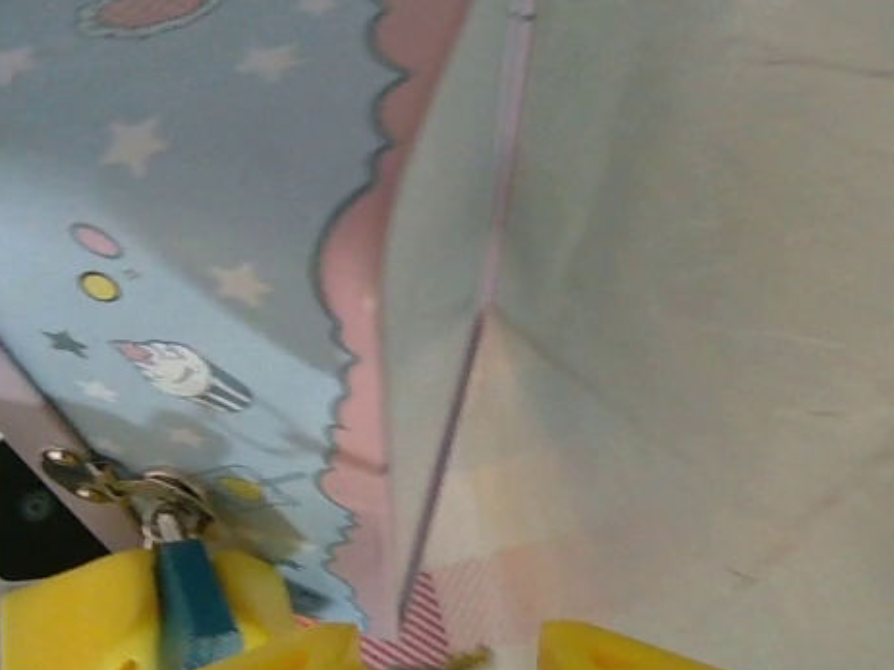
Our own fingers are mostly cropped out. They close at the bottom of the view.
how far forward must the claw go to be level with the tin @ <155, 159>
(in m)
Roughly 0.018 metres

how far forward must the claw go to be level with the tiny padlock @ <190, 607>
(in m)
Roughly 0.026 metres

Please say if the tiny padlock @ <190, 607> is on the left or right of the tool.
Left

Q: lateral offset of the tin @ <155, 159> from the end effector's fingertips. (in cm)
Left: 3.3 centimetres

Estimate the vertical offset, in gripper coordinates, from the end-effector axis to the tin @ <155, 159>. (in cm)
Up: 5.7 centimetres

